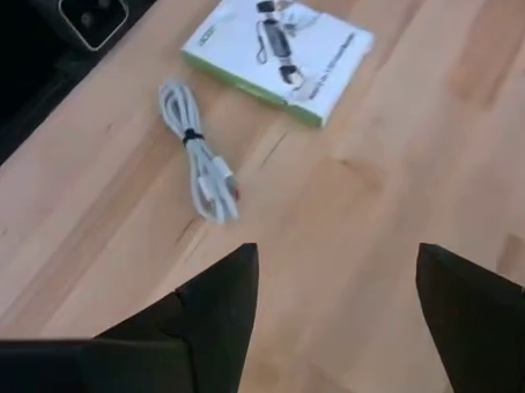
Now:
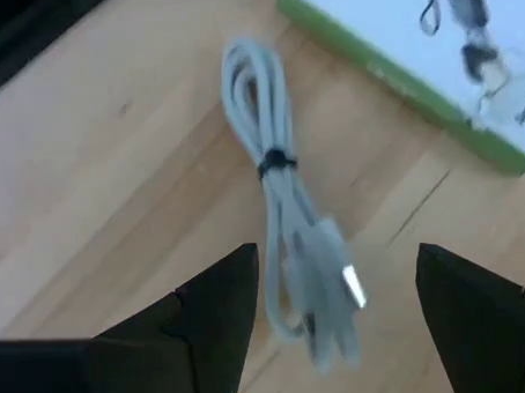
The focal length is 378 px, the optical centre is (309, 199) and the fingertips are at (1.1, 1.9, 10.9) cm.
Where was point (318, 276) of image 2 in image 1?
[214, 180]
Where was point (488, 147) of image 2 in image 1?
[299, 114]
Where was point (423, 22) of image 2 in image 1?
[258, 58]
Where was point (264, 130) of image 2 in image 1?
[184, 123]
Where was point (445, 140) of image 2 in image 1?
[284, 117]
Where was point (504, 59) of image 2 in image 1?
[301, 70]
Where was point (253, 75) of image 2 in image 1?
[175, 98]
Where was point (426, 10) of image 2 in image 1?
[259, 52]
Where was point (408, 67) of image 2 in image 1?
[253, 81]
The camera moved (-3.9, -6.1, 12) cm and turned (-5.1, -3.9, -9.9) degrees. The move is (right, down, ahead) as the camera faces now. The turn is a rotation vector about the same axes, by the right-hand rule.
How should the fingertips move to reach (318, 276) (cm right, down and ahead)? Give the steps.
Same point in image 1: (214, 180)
Lens distortion: small
With the camera's turn undone = (214, 180) rotated by (5.1, 3.9, 9.9) degrees = (248, 133)
Shift in y = 133 - 276 = -143 px
Pixels from centre = 133 - 199 = -66 px
Depth = (focal length * move down - pixels from centre * move ahead) / shift = (378 * (-6.1) - (-66) * 12) / (-143) = (-2305.8 - (-792)) / (-143) = -1513.8 / (-143) = 10.6 cm
Right of the camera = (x - centre x) * depth / focal length = (318 - 309) * 10.6 / 378 = 0.3 cm
Down from the camera = (y - centre y) * depth / focal length = (276 - 199) * 10.6 / 378 = 2.2 cm
Offset = (right, down, depth) - fingertips = (0.3, 2.2, 10.6) - (1.1, 1.9, 10.9) = (-0.8, 0.3, -0.3) cm
Is that point where the fingertips would close? yes
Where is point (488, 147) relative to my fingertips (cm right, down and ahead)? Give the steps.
Same point in image 1: (299, 114)
Lens distortion: small
With the camera's turn undone = (299, 114) rotated by (5.1, 3.9, 9.9) degrees = (343, 80)
Shift in x = 343 - 488 = -145 px
Pixels from centre = 343 - 309 = 34 px
Depth = (focal length * move right - pixels from centre * move ahead) / shift = (378 * (-3.9) - 34 * 12) / (-145) = (-1474.2 - 408) / (-145) = -1882.2 / (-145) = 13.0 cm
Right of the camera = (x - centre x) * depth / focal length = (488 - 309) * 13.0 / 378 = 6.2 cm
Down from the camera = (y - centre y) * depth / focal length = (147 - 199) * 13.0 / 378 = -1.8 cm
Offset = (right, down, depth) - fingertips = (6.2, -1.8, 13.0) - (1.1, 1.9, 10.9) = (5.1, -3.7, 2.1) cm
Is that point where the fingertips would close? no
